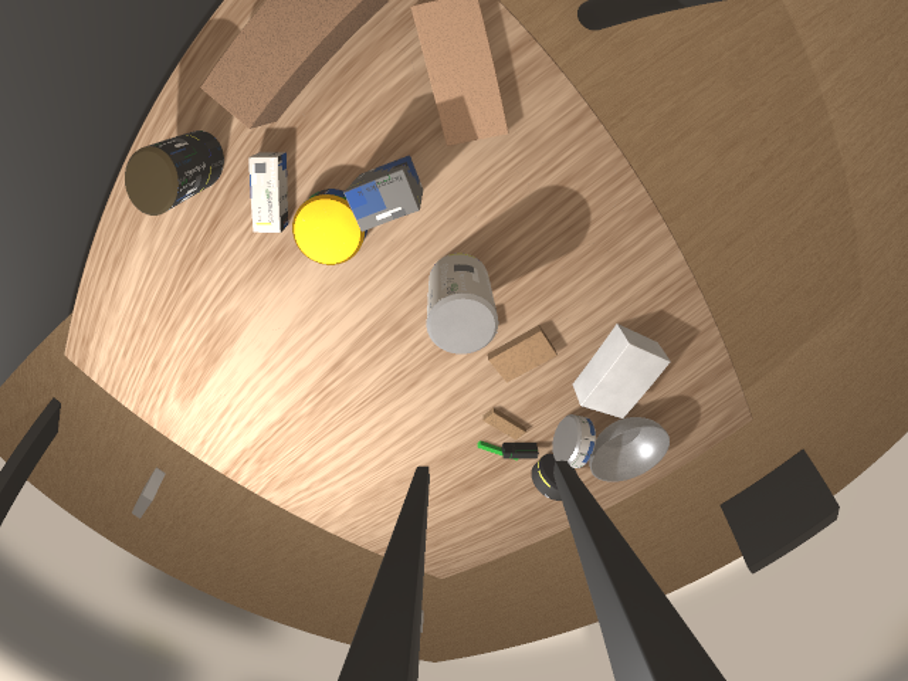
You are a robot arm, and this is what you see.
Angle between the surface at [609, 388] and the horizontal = 0 deg
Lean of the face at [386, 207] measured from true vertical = 90 deg
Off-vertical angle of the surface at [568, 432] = 0 deg
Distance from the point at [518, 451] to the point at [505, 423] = 6.8 centimetres
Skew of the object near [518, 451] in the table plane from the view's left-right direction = 4 deg
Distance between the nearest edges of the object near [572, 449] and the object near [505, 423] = 5.0 centimetres
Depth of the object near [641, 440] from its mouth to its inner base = 5.3 centimetres
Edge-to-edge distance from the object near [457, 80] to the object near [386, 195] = 4.2 centimetres
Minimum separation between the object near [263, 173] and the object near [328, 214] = 1.5 centimetres
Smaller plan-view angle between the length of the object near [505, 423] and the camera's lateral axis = 41 deg
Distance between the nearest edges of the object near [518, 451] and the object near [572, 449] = 2.6 centimetres
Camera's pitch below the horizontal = 55 deg
